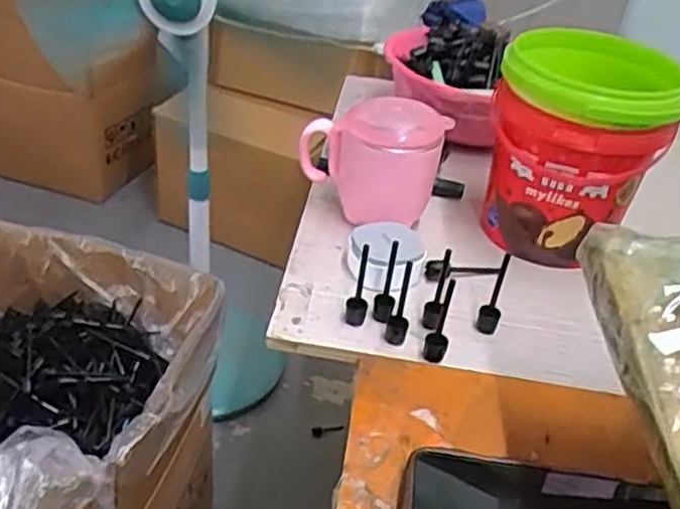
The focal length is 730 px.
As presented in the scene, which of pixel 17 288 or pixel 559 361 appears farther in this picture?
pixel 17 288

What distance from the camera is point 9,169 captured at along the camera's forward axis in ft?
6.505

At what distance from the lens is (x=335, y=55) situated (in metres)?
1.035

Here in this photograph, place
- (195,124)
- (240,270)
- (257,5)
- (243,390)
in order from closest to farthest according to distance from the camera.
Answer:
(195,124)
(243,390)
(240,270)
(257,5)

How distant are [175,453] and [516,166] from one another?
563 mm

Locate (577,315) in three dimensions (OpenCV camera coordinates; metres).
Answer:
(0.174, 0.045, 0.534)

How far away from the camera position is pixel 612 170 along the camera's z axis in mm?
519

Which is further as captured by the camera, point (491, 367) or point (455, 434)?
point (491, 367)

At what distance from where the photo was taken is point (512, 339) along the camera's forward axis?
1.674ft

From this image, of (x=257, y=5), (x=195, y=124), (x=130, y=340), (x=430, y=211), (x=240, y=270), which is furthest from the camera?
(x=257, y=5)

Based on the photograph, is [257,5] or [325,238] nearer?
[325,238]

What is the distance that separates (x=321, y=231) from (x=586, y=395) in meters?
0.240

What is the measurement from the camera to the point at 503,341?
1.664ft

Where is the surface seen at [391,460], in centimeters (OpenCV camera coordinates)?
(2.9, 11.5, 40.9)

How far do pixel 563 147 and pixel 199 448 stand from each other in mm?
681

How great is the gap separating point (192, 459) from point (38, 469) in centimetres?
32.3

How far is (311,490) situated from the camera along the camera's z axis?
4.070ft

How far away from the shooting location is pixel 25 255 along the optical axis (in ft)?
3.353

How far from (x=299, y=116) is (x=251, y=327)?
0.463 meters

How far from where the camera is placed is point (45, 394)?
89.6 centimetres

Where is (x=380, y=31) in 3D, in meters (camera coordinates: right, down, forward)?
(0.088, -0.487, 1.594)

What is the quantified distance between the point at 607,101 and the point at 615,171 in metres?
0.055

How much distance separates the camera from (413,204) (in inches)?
22.78
